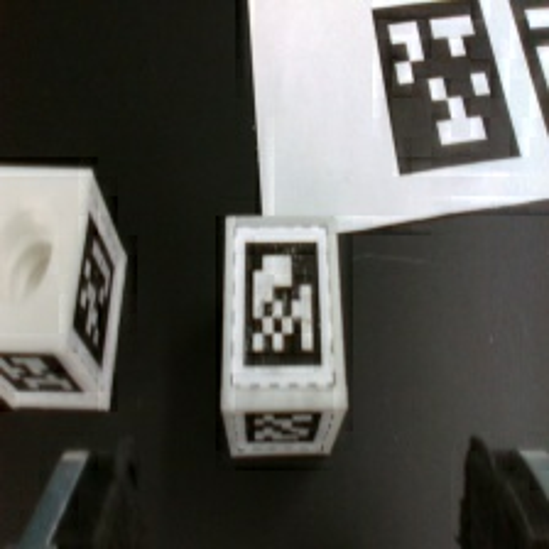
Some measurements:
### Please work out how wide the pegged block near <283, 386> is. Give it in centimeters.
3.0 centimeters.

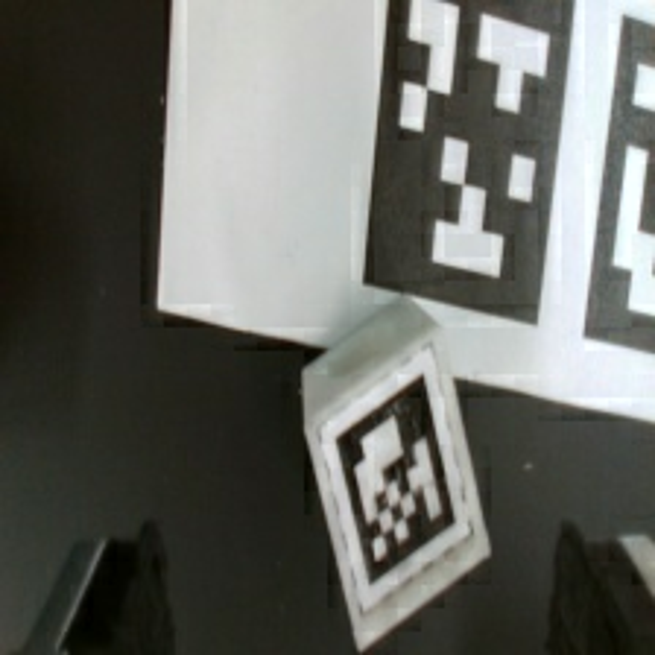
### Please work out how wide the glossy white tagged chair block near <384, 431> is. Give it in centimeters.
3.0 centimeters.

